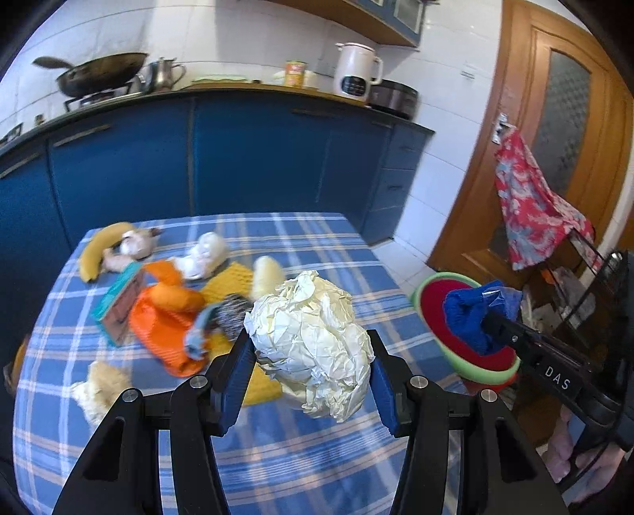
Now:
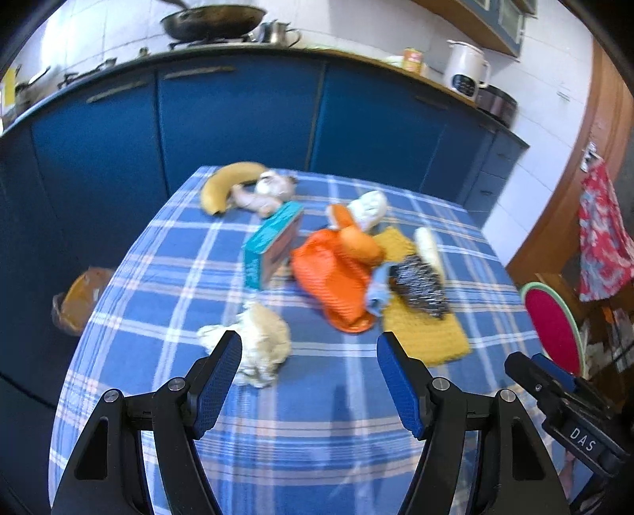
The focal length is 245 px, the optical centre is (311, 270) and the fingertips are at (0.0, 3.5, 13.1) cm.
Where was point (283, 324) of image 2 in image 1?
[121, 377]
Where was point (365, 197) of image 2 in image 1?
[199, 241]
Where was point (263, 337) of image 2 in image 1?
[97, 390]
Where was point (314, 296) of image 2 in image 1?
[149, 349]
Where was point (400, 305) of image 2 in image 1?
[224, 345]
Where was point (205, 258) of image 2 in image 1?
[83, 324]
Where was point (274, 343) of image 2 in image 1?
[109, 393]
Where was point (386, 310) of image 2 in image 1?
[209, 353]
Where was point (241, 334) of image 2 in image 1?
[88, 388]
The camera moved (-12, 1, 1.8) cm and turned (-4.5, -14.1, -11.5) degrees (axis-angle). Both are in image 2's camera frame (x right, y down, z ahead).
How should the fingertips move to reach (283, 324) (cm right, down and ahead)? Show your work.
In image 1: (121, 377)
Lens distortion: too large to triangulate
Depth ≈ 17.4 cm
Right of the camera ≈ -2.0 cm
Down from the camera ≈ 4.0 cm
Offset = (right, down, depth) - fingertips = (-2.0, 4.0, 17.4) - (0.0, 3.5, 13.1) = (-2.0, 0.5, 4.3) cm
Between the fingers? no
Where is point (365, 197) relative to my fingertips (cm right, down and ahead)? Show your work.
In image 1: (199, 241)
Lens distortion: too large to triangulate
Depth ≈ 28.1 cm
Right of the camera ≈ 6.5 cm
Down from the camera ≈ -8.8 cm
Offset = (right, down, depth) - fingertips = (6.5, -8.8, 28.1) - (0.0, 3.5, 13.1) = (6.5, -12.3, 15.0) cm
Between the fingers? no
